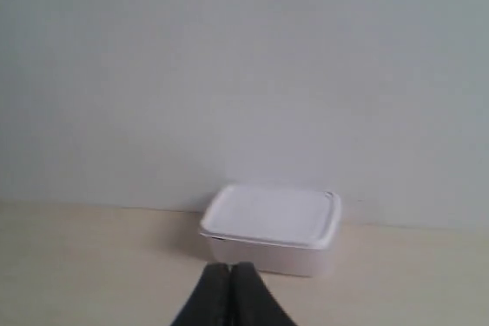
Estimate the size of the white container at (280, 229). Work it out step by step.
Physical size ~ 20.3 cm
Edge pixels: (203, 219), (334, 236)
Size in the image = sqrt((334 - 203)**2 + (236 - 219)**2) = 132 px
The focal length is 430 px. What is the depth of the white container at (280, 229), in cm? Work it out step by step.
Depth = focal length * physical size / size in the image = 430 * 20.3 / 132 = 66.1 cm
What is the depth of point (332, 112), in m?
0.585
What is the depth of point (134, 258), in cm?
72.6
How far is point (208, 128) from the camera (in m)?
0.664
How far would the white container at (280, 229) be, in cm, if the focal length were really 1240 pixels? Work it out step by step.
Depth = focal length * physical size / size in the image = 1240 * 20.3 / 132 = 190.7 cm
